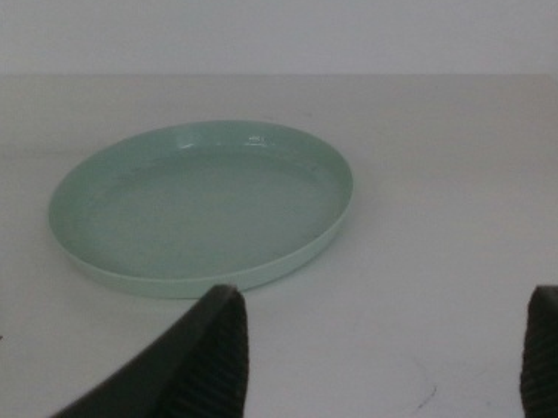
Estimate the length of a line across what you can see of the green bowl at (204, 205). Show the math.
Real size ≈ 18.5 cm
Edge pixels: (54, 234), (352, 182)
Apparent size = sqrt((352 - 54)^2 + (234 - 182)^2) = 303 px
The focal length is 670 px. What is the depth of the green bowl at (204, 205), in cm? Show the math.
Distance from the camera = focal length * real size / apparent size = 670 * 18.5 / 303 = 40.9 cm
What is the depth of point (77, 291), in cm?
37.2
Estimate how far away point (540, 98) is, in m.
0.61
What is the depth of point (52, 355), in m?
0.33
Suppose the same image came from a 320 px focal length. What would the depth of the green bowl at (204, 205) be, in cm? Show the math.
Distance from the camera = focal length * real size / apparent size = 320 * 18.5 / 303 = 19.5 cm
